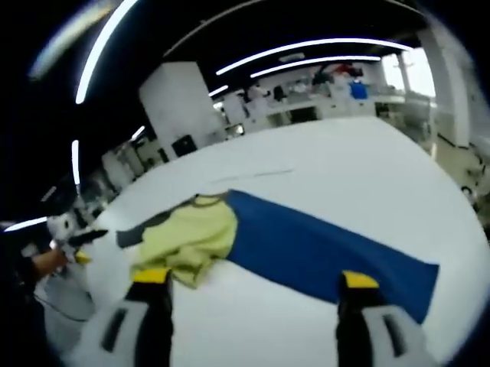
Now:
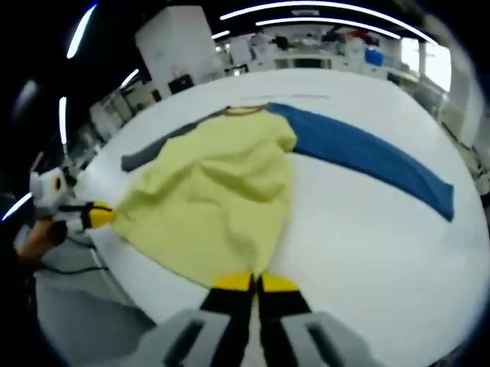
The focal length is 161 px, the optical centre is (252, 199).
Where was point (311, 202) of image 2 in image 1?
[221, 316]
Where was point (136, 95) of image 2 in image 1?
[146, 150]
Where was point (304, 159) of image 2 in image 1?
[232, 269]
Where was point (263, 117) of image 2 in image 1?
[218, 210]
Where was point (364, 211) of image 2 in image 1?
[269, 331]
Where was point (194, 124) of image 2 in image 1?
[168, 213]
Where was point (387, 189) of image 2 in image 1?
[312, 304]
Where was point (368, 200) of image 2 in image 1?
[279, 320]
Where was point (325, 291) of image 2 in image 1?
out of view
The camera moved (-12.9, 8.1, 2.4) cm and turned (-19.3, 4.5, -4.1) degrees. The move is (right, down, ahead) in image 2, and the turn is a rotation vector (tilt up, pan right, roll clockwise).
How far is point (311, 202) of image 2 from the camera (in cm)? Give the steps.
Match in image 1: (221, 316)
Lens distortion: too large to triangulate
Depth ≈ 17.5 cm
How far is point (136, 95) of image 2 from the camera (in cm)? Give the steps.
Match in image 1: (146, 150)
Lens distortion: too large to triangulate
Depth ≈ 342.8 cm
